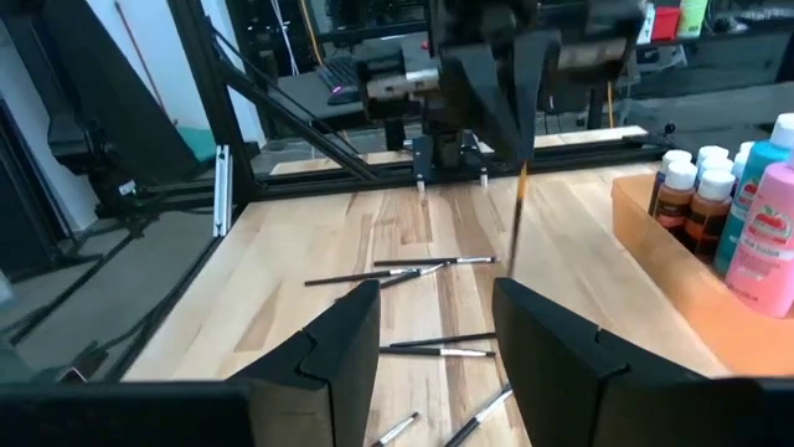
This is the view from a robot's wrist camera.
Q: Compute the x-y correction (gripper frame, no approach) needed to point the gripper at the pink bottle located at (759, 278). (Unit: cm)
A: Go 29.9 centimetres to the right and 11.2 centimetres down.
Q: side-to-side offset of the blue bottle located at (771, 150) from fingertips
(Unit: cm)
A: It's 31.0 centimetres to the right.
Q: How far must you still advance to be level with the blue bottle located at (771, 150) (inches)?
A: 10.0 inches.
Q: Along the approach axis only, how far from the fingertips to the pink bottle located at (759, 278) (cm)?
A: It's 21.3 centimetres.
